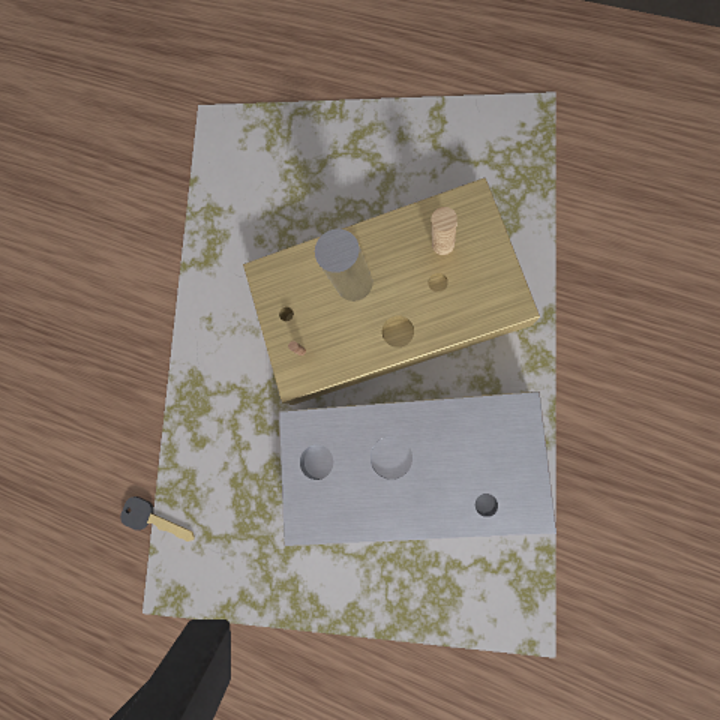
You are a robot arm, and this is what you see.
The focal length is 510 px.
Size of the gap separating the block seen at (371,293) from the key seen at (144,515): 10 cm
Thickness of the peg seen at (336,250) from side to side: 2 cm
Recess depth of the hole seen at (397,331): 1 cm
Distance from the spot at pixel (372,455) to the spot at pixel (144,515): 16 cm
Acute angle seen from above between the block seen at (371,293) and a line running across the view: 17°
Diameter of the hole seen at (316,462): 2 cm
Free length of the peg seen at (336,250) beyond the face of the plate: 6 cm
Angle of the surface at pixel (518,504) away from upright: 90°
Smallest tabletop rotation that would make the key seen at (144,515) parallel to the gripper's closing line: 21°
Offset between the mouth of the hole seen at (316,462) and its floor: 1 cm
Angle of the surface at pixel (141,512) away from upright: 89°
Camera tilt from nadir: 12°
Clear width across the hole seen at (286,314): 1 cm
